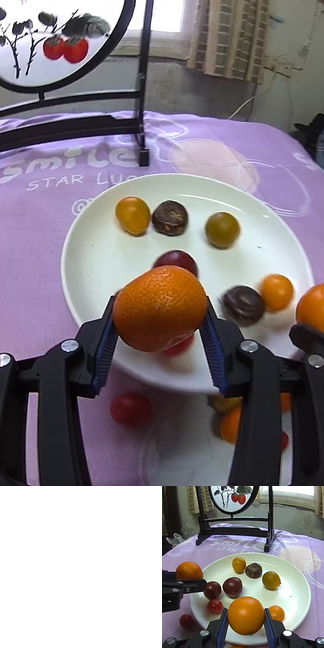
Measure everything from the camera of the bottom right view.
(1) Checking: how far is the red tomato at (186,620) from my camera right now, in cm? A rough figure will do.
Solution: Maybe 18 centimetres.
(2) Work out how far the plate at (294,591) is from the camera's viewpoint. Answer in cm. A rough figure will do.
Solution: The depth is 24 centimetres.
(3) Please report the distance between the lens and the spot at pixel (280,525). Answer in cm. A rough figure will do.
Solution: The spot at pixel (280,525) sits about 100 centimetres away.
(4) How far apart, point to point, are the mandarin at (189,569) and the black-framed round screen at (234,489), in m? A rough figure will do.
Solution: Best guess: 0.40 metres.
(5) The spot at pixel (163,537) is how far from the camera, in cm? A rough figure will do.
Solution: The depth is 141 centimetres.
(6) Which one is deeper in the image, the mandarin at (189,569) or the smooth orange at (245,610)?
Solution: My answer is the mandarin.
